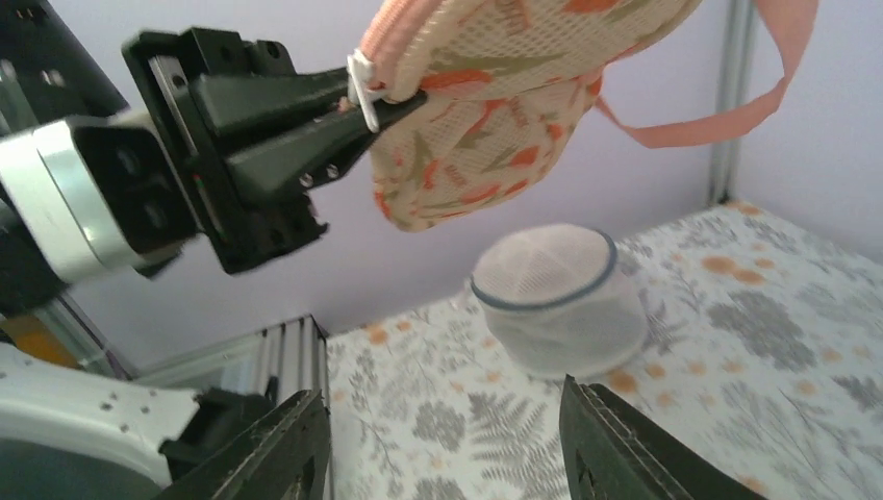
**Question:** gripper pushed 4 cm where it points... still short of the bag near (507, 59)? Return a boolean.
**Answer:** true

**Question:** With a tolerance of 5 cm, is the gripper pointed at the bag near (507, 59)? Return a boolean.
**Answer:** false

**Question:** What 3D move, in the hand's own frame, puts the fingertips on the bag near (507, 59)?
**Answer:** right by 1.7 cm, up by 6.6 cm and forward by 9.2 cm

